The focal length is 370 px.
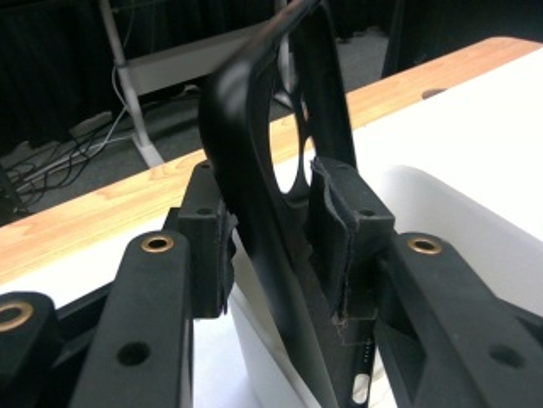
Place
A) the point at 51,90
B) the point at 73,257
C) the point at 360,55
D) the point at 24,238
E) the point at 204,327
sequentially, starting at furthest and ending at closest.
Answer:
the point at 360,55 → the point at 51,90 → the point at 24,238 → the point at 73,257 → the point at 204,327

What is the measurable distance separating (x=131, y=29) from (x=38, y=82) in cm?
49.5

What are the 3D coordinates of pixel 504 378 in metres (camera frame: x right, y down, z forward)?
(0.030, 0.023, 0.050)

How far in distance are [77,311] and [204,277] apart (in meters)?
0.027

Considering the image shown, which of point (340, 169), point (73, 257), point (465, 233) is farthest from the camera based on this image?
point (73, 257)

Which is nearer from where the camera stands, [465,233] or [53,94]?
[465,233]

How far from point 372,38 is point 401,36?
1.283m

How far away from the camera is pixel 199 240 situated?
0.264 feet

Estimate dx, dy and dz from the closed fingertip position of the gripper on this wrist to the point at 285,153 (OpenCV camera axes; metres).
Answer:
(0.012, -0.052, 0.256)

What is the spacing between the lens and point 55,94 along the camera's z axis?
1692 mm

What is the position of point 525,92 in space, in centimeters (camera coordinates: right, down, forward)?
(27.7, -12.2, 42.0)

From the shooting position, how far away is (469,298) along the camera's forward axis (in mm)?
63

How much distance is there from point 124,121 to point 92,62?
0.320 m

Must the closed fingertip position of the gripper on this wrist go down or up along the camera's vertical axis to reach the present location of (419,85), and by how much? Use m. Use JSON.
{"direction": "up", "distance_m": 0.156}

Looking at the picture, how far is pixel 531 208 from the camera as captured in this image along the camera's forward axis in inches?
11.04

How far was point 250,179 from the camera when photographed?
0.088 m

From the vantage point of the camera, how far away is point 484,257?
0.146 metres

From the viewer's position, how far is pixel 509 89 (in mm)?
428

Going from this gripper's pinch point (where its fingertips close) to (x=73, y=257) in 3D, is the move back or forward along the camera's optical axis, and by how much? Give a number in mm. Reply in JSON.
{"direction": "forward", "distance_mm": 163}

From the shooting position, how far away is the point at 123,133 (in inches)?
70.61

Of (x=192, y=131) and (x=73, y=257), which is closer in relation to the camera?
(x=73, y=257)

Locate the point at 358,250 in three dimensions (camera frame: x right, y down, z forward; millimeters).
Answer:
(19, 10, 82)

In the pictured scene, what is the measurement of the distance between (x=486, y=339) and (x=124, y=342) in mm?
53

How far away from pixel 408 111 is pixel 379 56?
2.108 m

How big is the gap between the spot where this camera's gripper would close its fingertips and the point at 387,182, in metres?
0.077

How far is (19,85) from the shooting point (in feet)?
5.191

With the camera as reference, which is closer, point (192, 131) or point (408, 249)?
point (408, 249)
